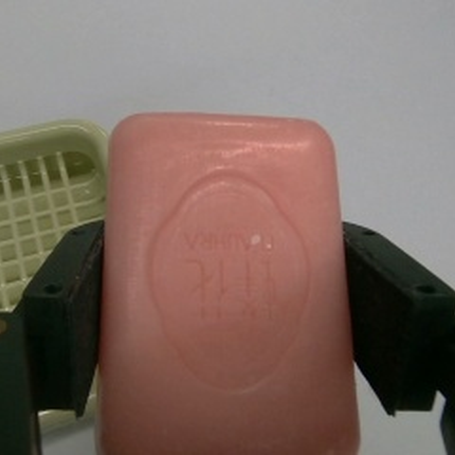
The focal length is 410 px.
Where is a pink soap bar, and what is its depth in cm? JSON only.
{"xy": [226, 351], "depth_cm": 7.7}
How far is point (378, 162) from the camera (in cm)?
23.1
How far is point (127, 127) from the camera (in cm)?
8.7
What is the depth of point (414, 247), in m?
0.21
